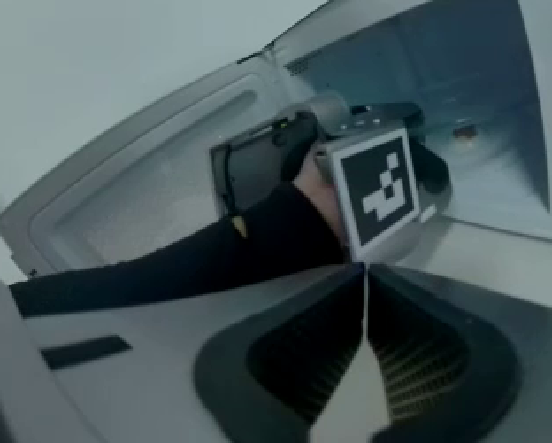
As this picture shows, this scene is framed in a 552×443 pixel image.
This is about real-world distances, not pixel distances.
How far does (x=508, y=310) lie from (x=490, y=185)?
0.188 meters

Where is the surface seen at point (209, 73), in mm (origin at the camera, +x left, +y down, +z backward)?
(80, -150, -266)

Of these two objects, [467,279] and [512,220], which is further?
[467,279]

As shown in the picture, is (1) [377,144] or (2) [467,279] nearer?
(1) [377,144]

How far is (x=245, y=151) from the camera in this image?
194 mm

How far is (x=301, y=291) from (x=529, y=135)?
29.3cm

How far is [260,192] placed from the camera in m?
0.211

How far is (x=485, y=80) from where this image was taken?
0.286 m

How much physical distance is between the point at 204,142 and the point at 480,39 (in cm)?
41.0

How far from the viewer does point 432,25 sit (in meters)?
0.293

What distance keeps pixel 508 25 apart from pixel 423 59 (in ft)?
0.548

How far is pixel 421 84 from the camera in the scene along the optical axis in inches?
15.04

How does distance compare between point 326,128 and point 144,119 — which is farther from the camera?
point 144,119

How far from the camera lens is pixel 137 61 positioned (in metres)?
0.442

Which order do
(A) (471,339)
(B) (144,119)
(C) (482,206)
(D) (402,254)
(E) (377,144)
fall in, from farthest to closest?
(B) (144,119) > (C) (482,206) > (D) (402,254) > (E) (377,144) > (A) (471,339)

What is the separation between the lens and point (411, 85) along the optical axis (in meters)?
0.385

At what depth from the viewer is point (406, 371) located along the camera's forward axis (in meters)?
0.092

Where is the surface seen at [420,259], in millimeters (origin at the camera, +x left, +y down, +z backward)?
(-136, 44, -244)

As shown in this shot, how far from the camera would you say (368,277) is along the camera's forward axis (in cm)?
10.7

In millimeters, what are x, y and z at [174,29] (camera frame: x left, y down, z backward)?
(221, -338, -437)

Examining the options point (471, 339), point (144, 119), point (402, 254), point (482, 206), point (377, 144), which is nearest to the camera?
point (471, 339)

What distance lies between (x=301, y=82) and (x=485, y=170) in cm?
24.1
